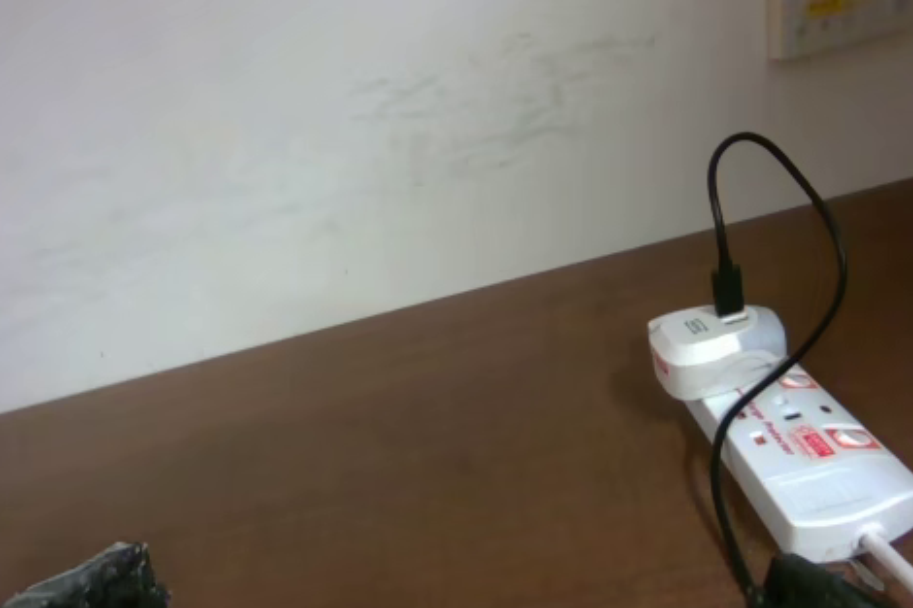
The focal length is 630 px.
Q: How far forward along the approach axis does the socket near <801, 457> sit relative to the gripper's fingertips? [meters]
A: 0.18
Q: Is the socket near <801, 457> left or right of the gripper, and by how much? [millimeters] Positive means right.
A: 160
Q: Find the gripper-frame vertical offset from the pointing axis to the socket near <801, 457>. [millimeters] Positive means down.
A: 100
